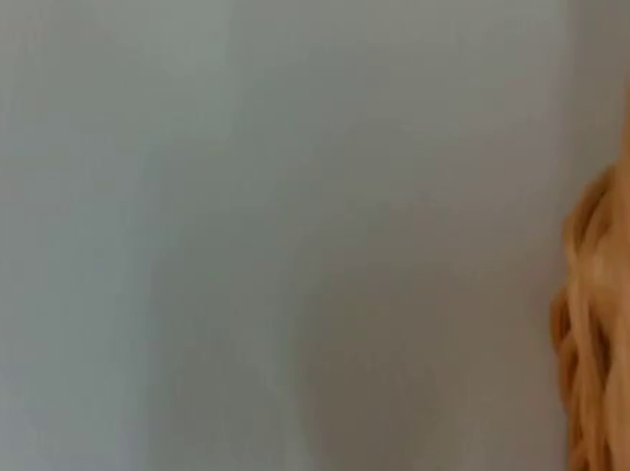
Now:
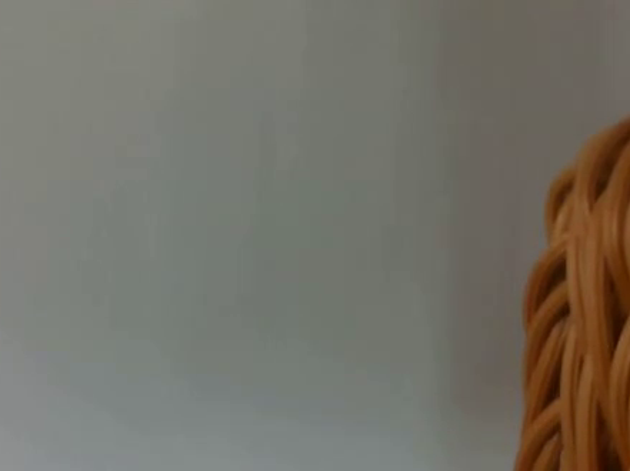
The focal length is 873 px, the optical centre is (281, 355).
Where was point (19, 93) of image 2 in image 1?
out of view
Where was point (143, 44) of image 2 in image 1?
out of view
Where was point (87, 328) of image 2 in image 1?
out of view
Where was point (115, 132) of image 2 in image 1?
out of view
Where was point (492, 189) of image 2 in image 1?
out of view
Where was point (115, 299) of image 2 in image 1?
out of view
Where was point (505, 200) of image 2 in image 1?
out of view
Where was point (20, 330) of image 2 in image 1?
out of view
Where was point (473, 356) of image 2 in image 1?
out of view
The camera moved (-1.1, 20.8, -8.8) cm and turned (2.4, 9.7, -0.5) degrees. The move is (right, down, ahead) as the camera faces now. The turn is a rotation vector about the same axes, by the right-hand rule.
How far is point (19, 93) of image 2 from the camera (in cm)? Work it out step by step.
Match in image 1: out of view, so can't triangulate
Estimated depth ≈ 22.8 cm
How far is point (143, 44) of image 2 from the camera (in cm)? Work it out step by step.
Match in image 1: out of view, so can't triangulate
Estimated depth ≈ 23.7 cm
